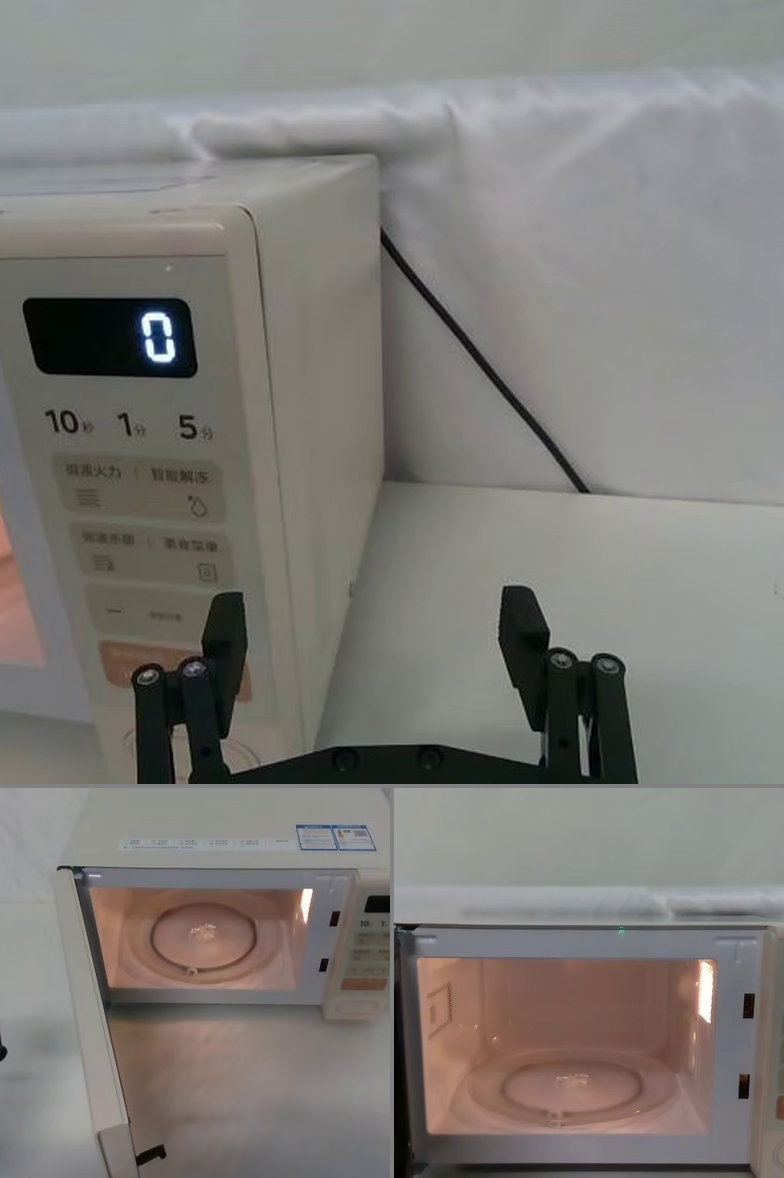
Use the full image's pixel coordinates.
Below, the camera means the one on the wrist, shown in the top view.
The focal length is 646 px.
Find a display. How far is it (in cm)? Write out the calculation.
Pixel: (110, 335)
Endpoints: (110, 298), (110, 376)
Size in pixels = 376 - 298 = 78 px
Actual size ≈ 2.4 cm
Distance from the camera = focal length × actual size / size in pixels = 646 × 2.4 / 78 = 19.9 cm
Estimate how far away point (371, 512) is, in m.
0.449
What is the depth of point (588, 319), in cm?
44.0
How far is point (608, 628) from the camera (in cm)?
36.8
